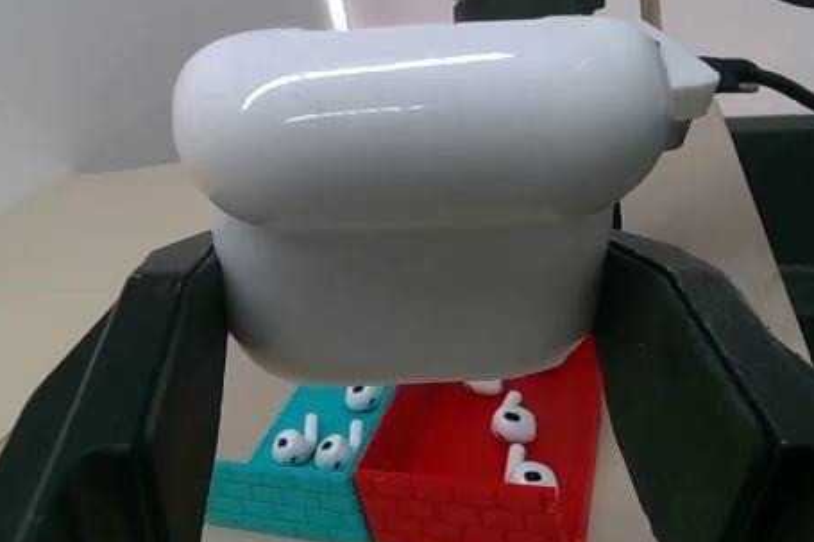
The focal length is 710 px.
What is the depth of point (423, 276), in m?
0.086
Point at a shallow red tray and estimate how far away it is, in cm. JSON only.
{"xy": [435, 496], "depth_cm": 22.3}
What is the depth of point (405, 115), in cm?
7.1
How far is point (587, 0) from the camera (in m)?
0.282
